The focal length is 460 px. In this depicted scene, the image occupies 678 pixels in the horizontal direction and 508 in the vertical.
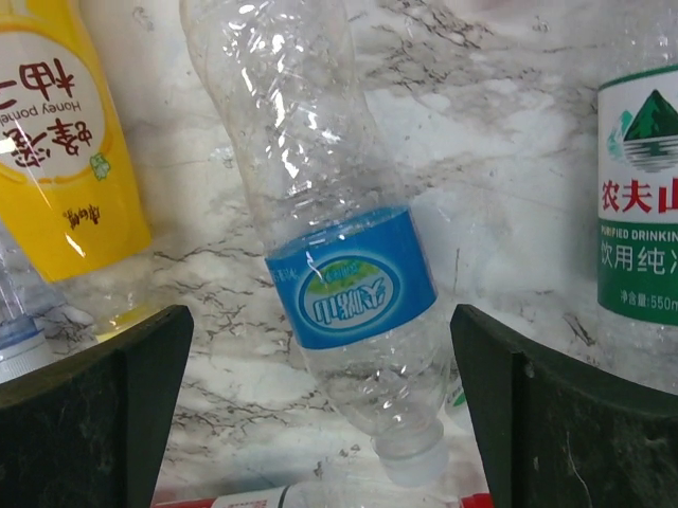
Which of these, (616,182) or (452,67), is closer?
(616,182)

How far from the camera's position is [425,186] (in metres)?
0.218

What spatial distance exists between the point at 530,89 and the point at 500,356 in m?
0.151

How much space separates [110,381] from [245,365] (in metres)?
0.145

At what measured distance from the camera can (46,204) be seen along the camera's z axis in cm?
17.6

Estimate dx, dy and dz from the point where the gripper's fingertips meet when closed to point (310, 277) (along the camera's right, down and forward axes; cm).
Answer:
(-0.3, -1.1, 1.9)

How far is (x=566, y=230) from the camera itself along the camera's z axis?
8.55 inches

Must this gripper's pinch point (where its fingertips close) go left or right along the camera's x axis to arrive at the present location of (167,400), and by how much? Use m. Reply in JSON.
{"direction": "left", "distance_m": 0.042}

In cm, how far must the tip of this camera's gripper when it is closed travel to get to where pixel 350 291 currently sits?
2.2

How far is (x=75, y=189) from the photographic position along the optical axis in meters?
0.180

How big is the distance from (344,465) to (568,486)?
0.190 meters

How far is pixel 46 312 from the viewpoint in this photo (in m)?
0.243

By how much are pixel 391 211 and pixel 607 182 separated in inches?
3.39

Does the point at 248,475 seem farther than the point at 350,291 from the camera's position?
Yes

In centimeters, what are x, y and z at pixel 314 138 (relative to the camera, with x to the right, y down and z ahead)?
(-1.2, -5.5, 21.8)

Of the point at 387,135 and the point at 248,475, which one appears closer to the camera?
the point at 387,135

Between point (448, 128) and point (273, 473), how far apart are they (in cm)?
20.2

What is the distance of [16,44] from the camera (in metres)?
0.164

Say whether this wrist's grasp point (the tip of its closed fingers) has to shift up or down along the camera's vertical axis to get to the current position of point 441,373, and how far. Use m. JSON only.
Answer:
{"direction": "down", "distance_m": 0.041}

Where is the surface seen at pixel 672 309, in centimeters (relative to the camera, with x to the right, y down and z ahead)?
(12.1, 2.0, 16.4)

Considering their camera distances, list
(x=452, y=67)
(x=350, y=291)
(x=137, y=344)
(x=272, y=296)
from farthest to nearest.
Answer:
(x=272, y=296)
(x=452, y=67)
(x=350, y=291)
(x=137, y=344)

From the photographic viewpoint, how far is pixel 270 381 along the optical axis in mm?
240

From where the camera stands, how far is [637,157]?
16.5 cm

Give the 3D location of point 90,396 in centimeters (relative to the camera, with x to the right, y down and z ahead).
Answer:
(-4.9, 2.8, 9.0)

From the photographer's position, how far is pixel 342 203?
8.75 inches

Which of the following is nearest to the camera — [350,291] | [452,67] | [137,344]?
[137,344]

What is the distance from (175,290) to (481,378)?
0.168 m
